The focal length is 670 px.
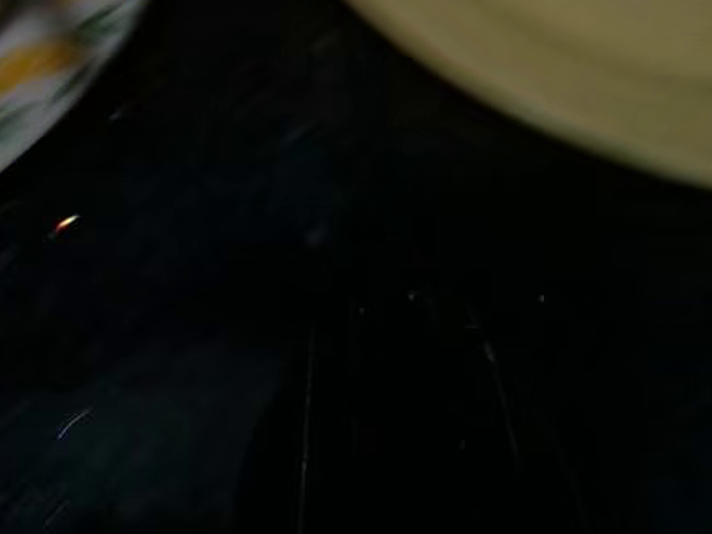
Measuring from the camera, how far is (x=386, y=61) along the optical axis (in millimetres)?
138

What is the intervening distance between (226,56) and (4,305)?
65mm

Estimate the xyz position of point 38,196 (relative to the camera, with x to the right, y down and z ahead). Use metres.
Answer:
(-0.061, -0.014, 0.126)

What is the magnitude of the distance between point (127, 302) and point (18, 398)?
24mm

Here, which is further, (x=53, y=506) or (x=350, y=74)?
(x=350, y=74)

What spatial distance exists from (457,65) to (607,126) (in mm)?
28

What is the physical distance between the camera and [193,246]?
0.401 feet

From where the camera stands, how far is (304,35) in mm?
140

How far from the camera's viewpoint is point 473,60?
0.399 feet

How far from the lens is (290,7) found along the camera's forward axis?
0.143m

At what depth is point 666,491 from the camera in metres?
0.110

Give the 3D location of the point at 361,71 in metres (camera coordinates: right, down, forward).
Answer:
(0.001, -0.041, 0.137)

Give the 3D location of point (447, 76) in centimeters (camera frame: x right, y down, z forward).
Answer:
(1.7, -3.6, 12.4)

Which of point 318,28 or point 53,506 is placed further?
point 318,28

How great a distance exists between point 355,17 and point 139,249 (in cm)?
6.7

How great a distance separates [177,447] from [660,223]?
96 millimetres

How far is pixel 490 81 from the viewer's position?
0.120 metres

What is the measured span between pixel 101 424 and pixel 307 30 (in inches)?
3.47

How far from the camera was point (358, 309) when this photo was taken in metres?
0.095

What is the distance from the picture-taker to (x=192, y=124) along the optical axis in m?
0.132

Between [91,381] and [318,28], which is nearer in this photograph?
[91,381]
